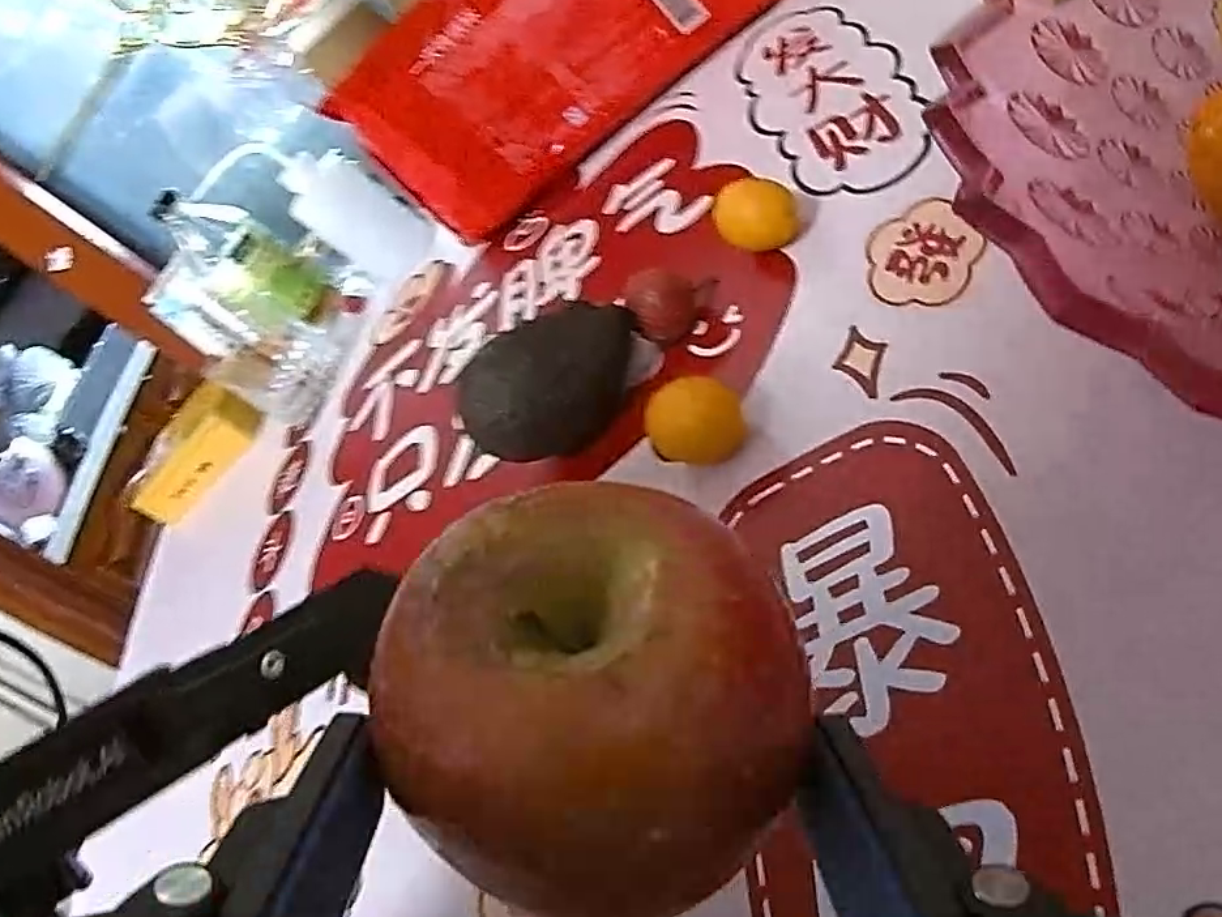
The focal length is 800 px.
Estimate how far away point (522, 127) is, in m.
0.462
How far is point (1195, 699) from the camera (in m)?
0.142
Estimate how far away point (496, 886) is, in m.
0.101
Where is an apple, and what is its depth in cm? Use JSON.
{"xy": [589, 687], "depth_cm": 9.4}
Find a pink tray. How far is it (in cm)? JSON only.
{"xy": [1060, 120], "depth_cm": 19.2}
